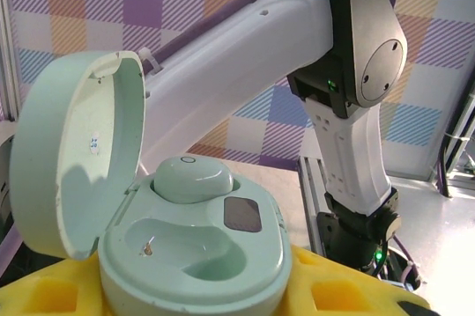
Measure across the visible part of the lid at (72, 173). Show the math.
Actual span ~ 4.2 cm
Edge pixels: (62, 257), (88, 52)
Span in pixels = sqrt((88 - 62)**2 + (257 - 52)**2) = 207 px
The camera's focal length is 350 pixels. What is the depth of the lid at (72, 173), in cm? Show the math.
Depth = focal length * actual span / span in pixels = 350 * 4.2 / 207 = 7.1 cm
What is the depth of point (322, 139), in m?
0.37
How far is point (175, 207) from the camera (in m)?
0.08
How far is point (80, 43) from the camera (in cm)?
80.1
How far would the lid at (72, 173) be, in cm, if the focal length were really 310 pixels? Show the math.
Depth = focal length * actual span / span in pixels = 310 * 4.2 / 207 = 6.3 cm
